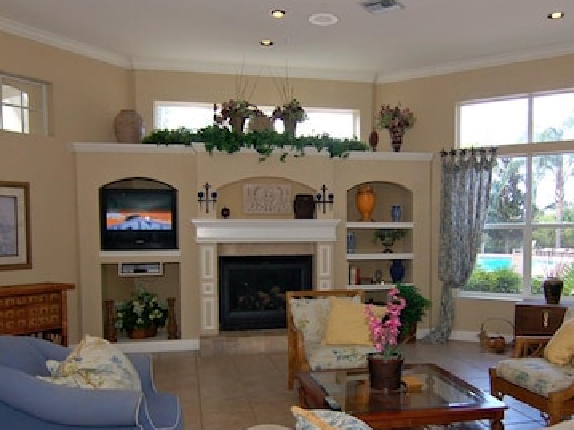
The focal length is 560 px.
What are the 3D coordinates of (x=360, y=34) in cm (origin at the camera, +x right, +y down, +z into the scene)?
(80, -191, 617)

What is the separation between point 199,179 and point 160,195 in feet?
1.66

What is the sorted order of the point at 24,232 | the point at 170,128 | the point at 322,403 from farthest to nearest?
the point at 170,128 → the point at 24,232 → the point at 322,403

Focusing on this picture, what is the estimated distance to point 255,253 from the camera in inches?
272

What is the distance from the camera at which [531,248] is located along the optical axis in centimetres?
670

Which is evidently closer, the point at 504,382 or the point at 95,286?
the point at 504,382

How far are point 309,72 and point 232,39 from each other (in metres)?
1.42

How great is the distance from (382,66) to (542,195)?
2570 mm

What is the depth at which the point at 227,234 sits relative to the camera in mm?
6662

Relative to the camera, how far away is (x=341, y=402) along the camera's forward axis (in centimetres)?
335

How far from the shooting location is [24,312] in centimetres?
551

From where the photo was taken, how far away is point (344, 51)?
6768mm

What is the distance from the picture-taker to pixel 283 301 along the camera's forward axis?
7.03 metres

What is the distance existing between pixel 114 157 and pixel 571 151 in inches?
207

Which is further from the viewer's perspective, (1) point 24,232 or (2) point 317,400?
(1) point 24,232

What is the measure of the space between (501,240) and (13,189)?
221 inches

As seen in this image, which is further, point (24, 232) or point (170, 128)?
point (170, 128)

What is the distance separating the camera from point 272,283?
7.04 meters

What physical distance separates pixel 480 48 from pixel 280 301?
3823 millimetres

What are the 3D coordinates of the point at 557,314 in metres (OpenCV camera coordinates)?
(2.91, 1.06, 5.83)

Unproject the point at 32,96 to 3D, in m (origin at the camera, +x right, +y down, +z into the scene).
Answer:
(-2.77, -1.27, 6.49)

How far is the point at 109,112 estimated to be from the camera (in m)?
7.08

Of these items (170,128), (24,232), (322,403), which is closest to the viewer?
(322,403)
